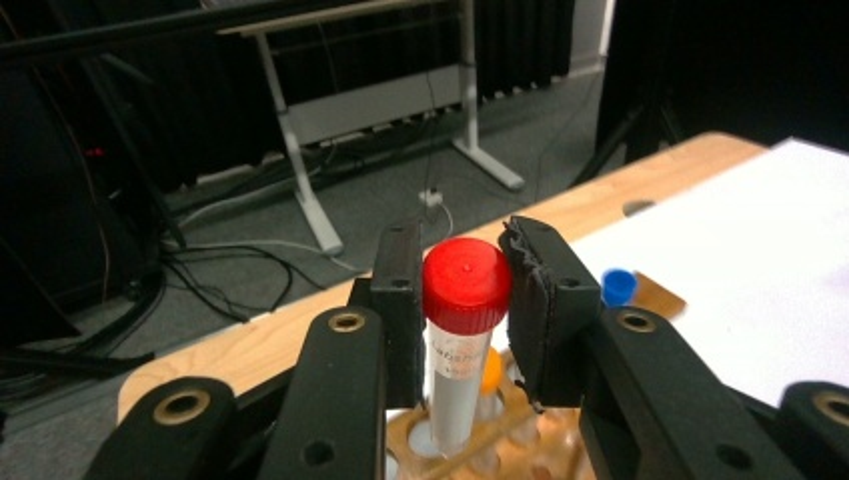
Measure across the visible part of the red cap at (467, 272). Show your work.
Actual size ≈ 2.0 cm
Edges: (467, 239), (467, 335)
Size in pixels = 335 − 239 = 96 px
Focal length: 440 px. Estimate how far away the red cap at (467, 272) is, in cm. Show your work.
Depth = focal length × actual size / size in pixels = 440 × 2.0 / 96 = 9.2 cm
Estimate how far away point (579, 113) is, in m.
2.191
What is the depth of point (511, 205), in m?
1.583
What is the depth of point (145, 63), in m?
1.659
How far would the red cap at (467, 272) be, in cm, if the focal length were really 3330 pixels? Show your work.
Depth = focal length × actual size / size in pixels = 3330 × 2.0 / 96 = 69.4 cm
